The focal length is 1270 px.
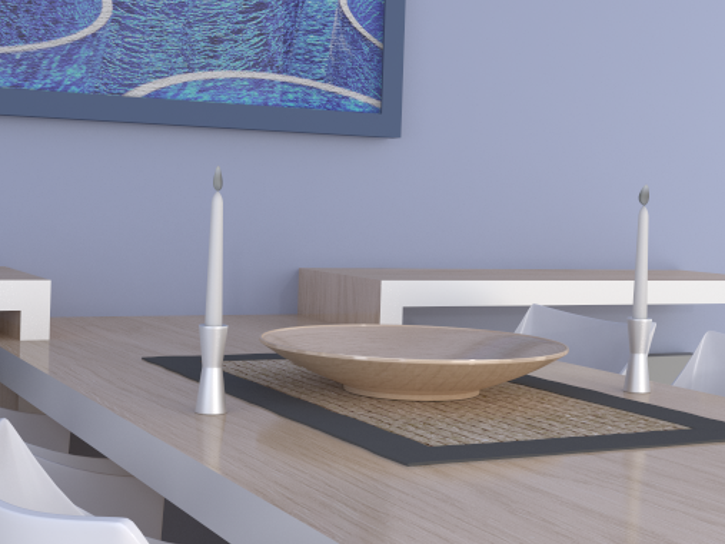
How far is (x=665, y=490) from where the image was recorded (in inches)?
55.1

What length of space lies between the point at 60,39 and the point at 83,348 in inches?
33.8

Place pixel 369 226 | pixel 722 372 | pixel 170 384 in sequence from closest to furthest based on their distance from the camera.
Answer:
1. pixel 170 384
2. pixel 722 372
3. pixel 369 226

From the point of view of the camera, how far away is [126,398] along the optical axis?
1.89 meters

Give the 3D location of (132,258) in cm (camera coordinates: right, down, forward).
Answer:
(-57, -3, 313)

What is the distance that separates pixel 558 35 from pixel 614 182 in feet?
1.56

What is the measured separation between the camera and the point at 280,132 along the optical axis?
3.29m

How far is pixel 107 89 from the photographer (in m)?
3.01

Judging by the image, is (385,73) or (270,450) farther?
(385,73)

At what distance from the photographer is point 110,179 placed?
3095 millimetres

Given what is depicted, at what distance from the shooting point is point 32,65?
2920 mm

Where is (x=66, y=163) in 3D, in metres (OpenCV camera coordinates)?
(-0.71, -0.26, 3.04)

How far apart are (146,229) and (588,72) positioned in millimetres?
1425

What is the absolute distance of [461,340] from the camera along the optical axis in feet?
7.34

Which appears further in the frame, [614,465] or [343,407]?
[343,407]

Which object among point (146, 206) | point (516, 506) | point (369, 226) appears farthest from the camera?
point (369, 226)

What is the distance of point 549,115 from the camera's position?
12.1 ft

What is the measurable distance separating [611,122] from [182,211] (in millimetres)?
1370

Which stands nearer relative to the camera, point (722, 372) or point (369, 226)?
point (722, 372)

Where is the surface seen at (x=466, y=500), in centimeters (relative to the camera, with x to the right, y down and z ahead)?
(11, 24, 132)

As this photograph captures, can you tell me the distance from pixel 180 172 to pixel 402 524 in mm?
2084

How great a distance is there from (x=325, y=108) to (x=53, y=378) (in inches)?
55.2

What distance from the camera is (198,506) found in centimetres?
146
